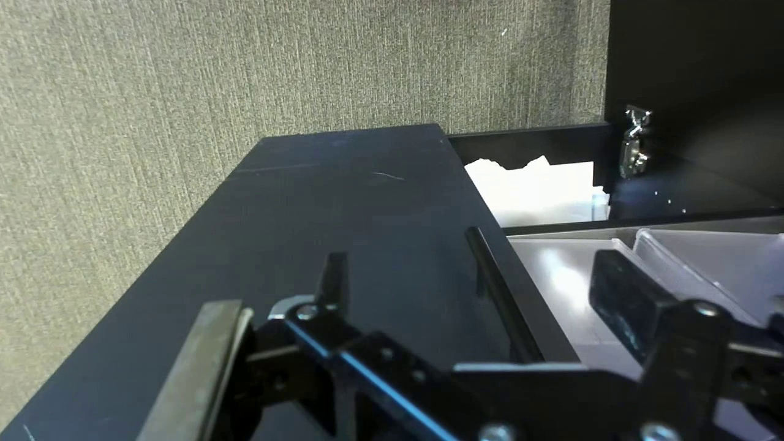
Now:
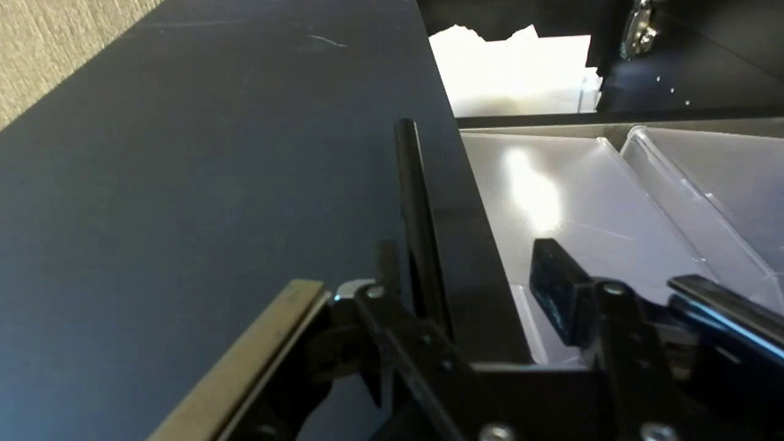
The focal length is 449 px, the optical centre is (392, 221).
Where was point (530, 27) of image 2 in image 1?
[542, 157]
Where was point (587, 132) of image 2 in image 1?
[603, 235]
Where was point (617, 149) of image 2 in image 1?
[630, 247]
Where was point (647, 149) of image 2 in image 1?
[653, 245]
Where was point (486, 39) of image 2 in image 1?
[507, 168]
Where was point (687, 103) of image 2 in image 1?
[684, 211]
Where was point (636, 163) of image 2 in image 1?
[646, 257]
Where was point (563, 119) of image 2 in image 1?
[582, 225]
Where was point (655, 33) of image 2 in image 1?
[646, 157]
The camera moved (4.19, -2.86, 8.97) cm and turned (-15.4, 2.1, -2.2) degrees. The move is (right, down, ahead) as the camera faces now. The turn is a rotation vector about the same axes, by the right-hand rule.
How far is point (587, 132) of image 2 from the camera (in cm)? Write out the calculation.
In image 1: (603, 235)
Lens distortion: small
Corrected for the turn = (603, 235) rotated by (15.4, -2.1, 2.2) degrees = (590, 121)
Shift in y = 121 − 132 = -11 px
Pixels from centre = 121 − 221 = -100 px
Depth = (focal length × move down − pixels from centre × move ahead) / shift = (449 × (-2.86) − (-100) × 8.97) / (-11) = (-1284.14 − (-897)) / (-11) = -387.14 / (-11) = 35.2 cm
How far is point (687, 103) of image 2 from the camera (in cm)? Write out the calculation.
In image 1: (684, 211)
Lens distortion: small
Corrected for the turn = (684, 211) rotated by (15.4, -2.1, 2.2) degrees = (674, 100)
Shift in x = 674 − 687 = -13 px
Pixels from centre = 674 − 392 = 282 px
Depth = (focal length × move right − pixels from centre × move ahead) / shift = (449 × 4.19 − 282 × 8.97) / (-13) = (1881.31 − 2529.54) / (-13) = -648.23 / (-13) = 49.9 cm
